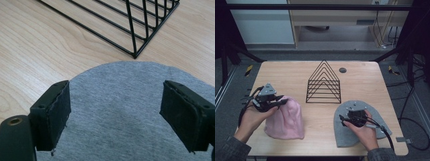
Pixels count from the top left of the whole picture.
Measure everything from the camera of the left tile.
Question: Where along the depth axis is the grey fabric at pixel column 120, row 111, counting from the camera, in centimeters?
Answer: Estimated at 14.2 cm.

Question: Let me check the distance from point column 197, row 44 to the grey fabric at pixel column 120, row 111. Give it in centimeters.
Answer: Around 15.7 cm.

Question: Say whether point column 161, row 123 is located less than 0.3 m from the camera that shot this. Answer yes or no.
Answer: yes

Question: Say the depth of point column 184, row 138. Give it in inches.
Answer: It's 3.1 in away.

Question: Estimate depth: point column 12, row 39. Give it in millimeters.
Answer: About 176 mm.

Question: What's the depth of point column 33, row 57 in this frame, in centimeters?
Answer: It's 16.5 cm away.

